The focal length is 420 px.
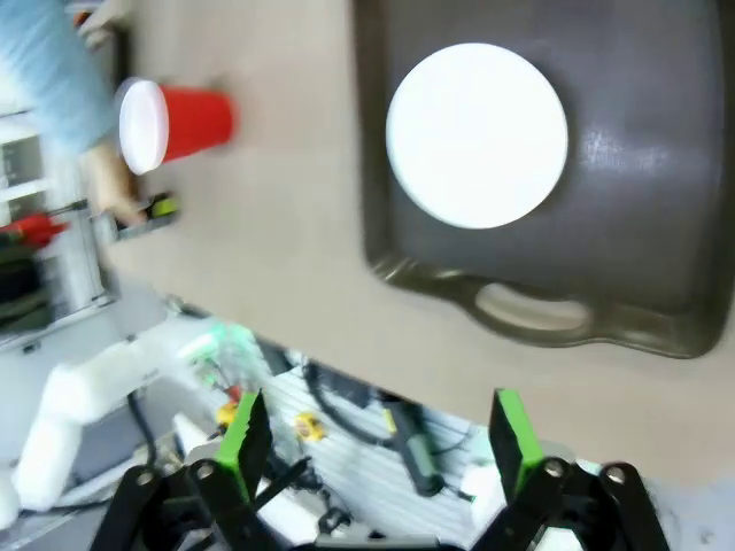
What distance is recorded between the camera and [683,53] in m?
0.178

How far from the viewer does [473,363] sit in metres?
0.356

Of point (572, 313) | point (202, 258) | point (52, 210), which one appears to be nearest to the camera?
point (572, 313)

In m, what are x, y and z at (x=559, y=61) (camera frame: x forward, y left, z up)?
(0.229, -0.123, 0.148)

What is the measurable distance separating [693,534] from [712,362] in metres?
1.381

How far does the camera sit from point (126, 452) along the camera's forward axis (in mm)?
4211

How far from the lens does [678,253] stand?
0.224m

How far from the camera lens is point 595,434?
302 mm

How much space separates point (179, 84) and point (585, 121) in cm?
49.2

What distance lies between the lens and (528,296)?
0.980 feet

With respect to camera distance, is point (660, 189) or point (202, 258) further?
point (202, 258)

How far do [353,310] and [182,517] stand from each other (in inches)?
13.33

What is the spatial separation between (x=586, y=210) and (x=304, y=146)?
0.263 meters

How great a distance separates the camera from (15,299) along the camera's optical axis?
2.849 m

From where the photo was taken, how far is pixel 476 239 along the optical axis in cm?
31.3

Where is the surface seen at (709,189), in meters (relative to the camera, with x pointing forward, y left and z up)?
(0.199, -0.213, 0.060)

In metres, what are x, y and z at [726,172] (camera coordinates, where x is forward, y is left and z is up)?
(0.187, -0.222, 0.070)

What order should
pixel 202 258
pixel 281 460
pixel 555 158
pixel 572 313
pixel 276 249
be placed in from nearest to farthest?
1. pixel 555 158
2. pixel 572 313
3. pixel 276 249
4. pixel 202 258
5. pixel 281 460

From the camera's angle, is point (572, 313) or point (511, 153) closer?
point (511, 153)

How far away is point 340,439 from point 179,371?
405 millimetres

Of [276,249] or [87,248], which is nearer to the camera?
[276,249]

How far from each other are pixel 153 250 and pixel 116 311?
3.762 meters

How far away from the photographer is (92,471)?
12.521 feet
